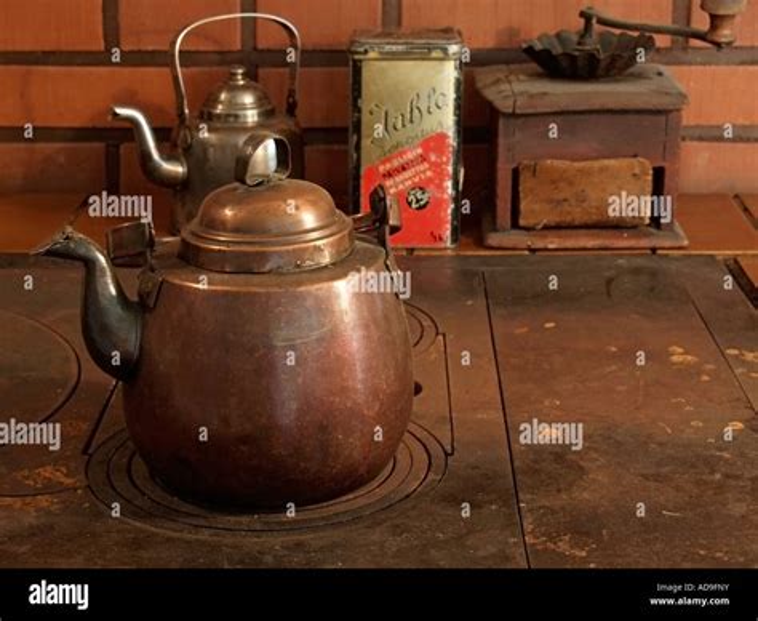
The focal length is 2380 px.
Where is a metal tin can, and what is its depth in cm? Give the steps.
Position in the image: (408, 130)
Opposite edges: (398, 32), (421, 247)
Size in pixels = sqrt((421 - 398)^2 + (247 - 32)^2) = 216 px
Actual size ≈ 21.4 cm
Distance = focal length * actual size / size in pixels = 2380 * 21.4 / 216 = 235.8 cm
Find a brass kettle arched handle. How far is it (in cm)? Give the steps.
Position in the image: (223, 18)
Opposite edges: (171, 68), (299, 50)
Size in pixels = sqrt((299 - 171)^2 + (68 - 50)^2) = 129 px
Actual size ≈ 13.0 cm
Distance = focal length * actual size / size in pixels = 2380 * 13.0 / 129 = 239.8 cm
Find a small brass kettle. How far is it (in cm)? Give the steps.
Position in the image: (256, 340)
Opposite edges: (199, 212), (330, 496)
Size in pixels = sqrt((330 - 199)^2 + (496 - 212)^2) = 313 px
Actual size ≈ 22.7 cm
Distance = focal length * actual size / size in pixels = 2380 * 22.7 / 313 = 172.6 cm
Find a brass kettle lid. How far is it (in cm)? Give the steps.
Position in the image: (266, 218)
Opposite edges: (184, 228), (349, 218)
Size in pixels = sqrt((349 - 184)^2 + (228 - 218)^2) = 165 px
Actual size ≈ 11.9 cm
Distance = focal length * actual size / size in pixels = 2380 * 11.9 / 165 = 171.6 cm
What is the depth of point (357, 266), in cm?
173.7
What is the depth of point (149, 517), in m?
1.747
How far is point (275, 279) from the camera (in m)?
1.704
